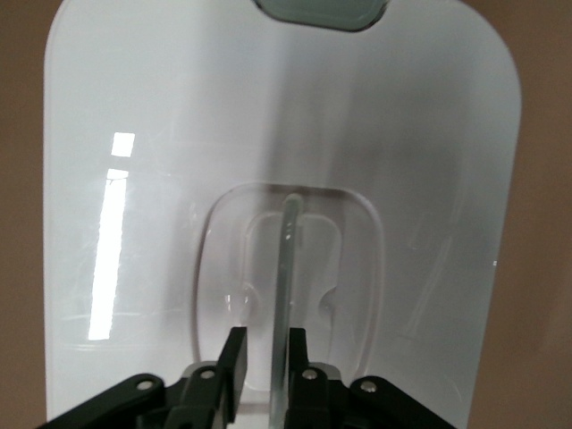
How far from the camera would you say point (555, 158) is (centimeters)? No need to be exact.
around 34 centimeters
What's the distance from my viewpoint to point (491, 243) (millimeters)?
around 223 millimeters
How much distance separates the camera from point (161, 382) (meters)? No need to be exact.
around 0.11 meters
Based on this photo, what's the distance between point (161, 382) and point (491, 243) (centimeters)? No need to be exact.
around 21 centimeters
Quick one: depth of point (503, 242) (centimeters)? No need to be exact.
around 35 centimeters
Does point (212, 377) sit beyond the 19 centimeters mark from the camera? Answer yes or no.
no
